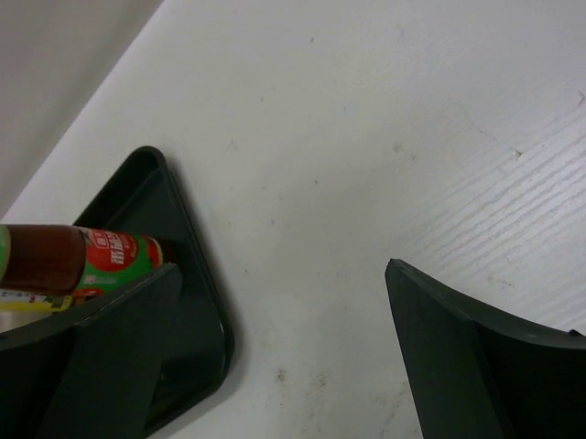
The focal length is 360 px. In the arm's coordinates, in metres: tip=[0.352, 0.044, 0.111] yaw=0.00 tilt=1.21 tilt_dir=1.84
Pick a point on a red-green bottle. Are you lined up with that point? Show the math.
Red-green bottle: at (83, 260)
Spot straight below the gripper: (373, 283)
Error right in the image ~ -0.180 m
Error up in the image ~ 0.020 m
Image right, in the arm's axes = (cos(yaw), sin(yaw)) = (cos(0.00), sin(0.00)) = (1.000, 0.000)
Image up, in the arm's axes = (-sin(yaw), cos(yaw)) = (0.000, 1.000)
Move = error right * image right + error up * image up = -0.180 * (1.000, 0.000) + 0.020 * (0.000, 1.000) = (-0.180, 0.020) m
New position = tip + move = (0.352, 0.044) + (-0.180, 0.020) = (0.172, 0.064) m
Distance to move = sqrt((-0.180)**2 + 0.020**2) = 0.181 m
Lined up (within 0.02 m)? 0.181 >= 0.02, so no
